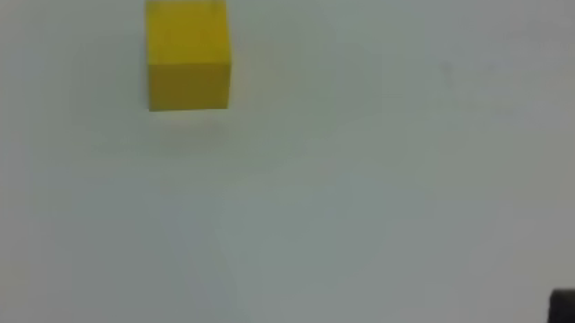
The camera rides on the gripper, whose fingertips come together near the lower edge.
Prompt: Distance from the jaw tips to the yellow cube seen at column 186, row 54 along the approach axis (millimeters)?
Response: 257 mm.

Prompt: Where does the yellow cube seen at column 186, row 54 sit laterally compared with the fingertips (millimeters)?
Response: 33 mm left.

